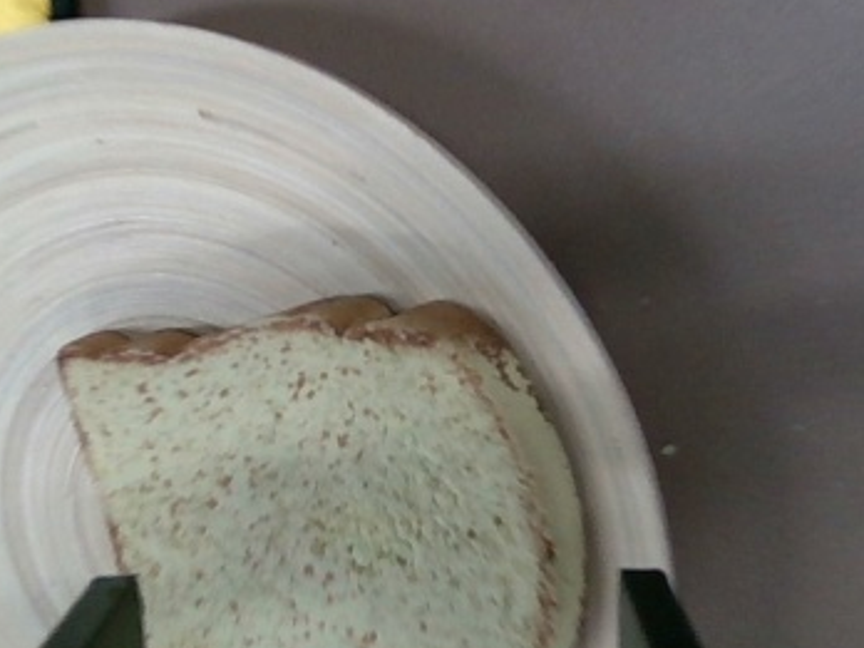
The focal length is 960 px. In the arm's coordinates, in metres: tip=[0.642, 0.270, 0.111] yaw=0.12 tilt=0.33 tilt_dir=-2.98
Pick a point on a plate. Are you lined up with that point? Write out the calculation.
Plate: pixel (53, 184)
Going straight down, the gripper lands at: (484, 471)
Error right in the picture ~ -0.132 m
Error up in the picture ~ 0.065 m
Picture right, in the arm's axes = (cos(yaw), sin(yaw)) = (cos(0.12), sin(0.12)) = (0.993, 0.120)
Picture up, in the arm's axes = (-sin(yaw), cos(yaw)) = (-0.120, 0.993)
Move = error right * picture right + error up * picture up = -0.132 * (0.993, 0.120) + 0.065 * (-0.120, 0.993) = (-0.139, 0.049) m
Goal = tip + move = (0.642, 0.270) + (-0.139, 0.049) = (0.503, 0.319) m
Length of the move = sqrt((-0.139)**2 + 0.049**2) = 0.147 m
Lined up (within 0.02 m)? 0.147 >= 0.02, so no
